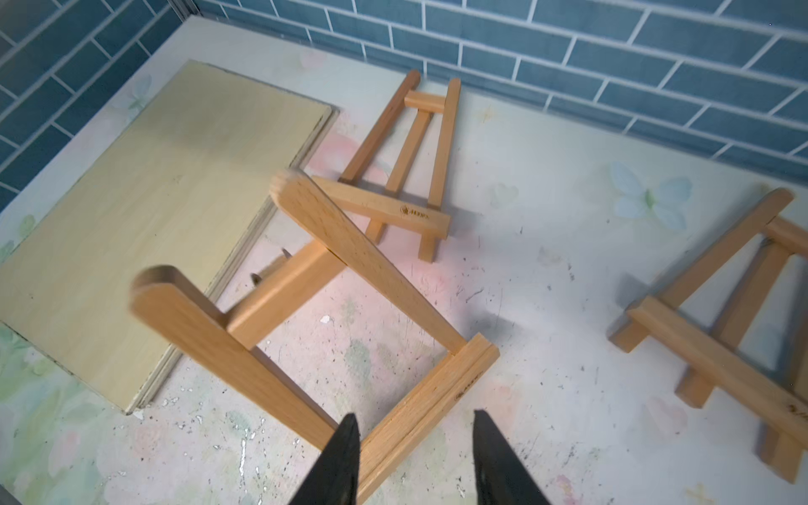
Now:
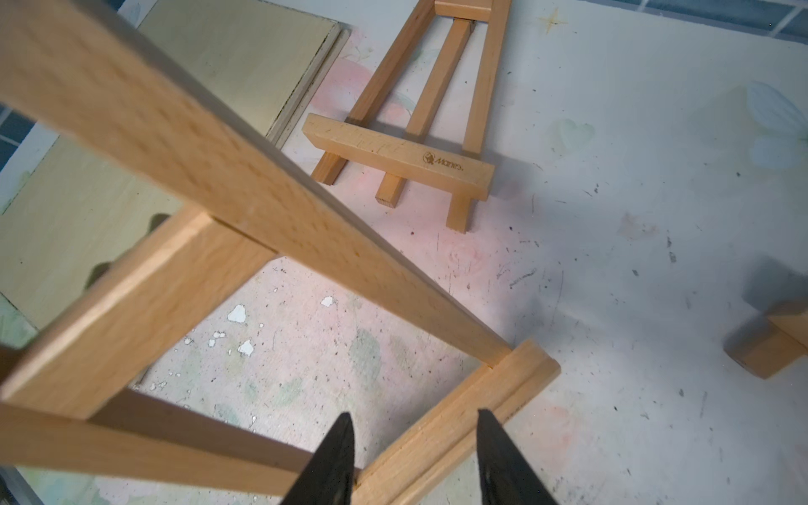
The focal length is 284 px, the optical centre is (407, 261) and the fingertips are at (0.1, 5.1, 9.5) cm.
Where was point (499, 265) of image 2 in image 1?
[457, 286]
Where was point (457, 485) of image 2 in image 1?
[433, 453]
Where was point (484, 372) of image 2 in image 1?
[449, 358]
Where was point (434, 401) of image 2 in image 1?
[413, 386]
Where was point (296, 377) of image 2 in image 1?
[300, 382]
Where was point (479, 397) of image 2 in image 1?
[446, 376]
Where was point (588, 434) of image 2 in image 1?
[524, 404]
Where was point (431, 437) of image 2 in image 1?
[413, 408]
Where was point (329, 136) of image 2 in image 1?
[328, 192]
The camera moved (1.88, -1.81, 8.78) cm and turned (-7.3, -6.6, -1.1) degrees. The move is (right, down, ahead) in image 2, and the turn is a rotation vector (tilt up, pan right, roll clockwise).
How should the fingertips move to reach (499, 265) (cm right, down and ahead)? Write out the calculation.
In image 1: (457, 286)
Lens distortion: small, but non-square pixels can throw off triangulation
Depth by eye ≈ 26.7 cm
Right of the camera = (x − centre x) × depth / focal length = (499 − 407) × 26.7 / 284 = 8.6 cm
Down from the camera = (y − centre y) × depth / focal length = (265 − 261) × 26.7 / 284 = 0.4 cm
From the fingertips = (right, down, depth) − fingertips = (8.6, 0.4, 26.7) − (0.1, 5.1, 9.5) = (8.5, -4.7, 17.2) cm
Is that point where the fingertips would close? no
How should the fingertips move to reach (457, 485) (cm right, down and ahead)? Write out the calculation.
In image 1: (433, 453)
Lens distortion: small
With the camera's turn undone = (433, 453) rotated by (7.3, 6.6, 1.1) degrees = (460, 407)
Shift in y = 407 − 485 = -78 px
Pixels from centre = 407 − 261 = 146 px
Depth = (focal length × move down − pixels from centre × move ahead) / shift = (284 × (-1.81) − 146 × 8.78) / (-78) = (-514.04 − 1281.88) / (-78) = -1795.92 / (-78) = 23.0 cm
Right of the camera ≈ 4.0 cm
Down from the camera ≈ 16.9 cm
From the fingertips = (right, down, depth) − fingertips = (4.0, 16.9, 23.0) − (0.1, 5.1, 9.5) = (3.9, 11.8, 13.5) cm
Is that point where the fingertips would close? no
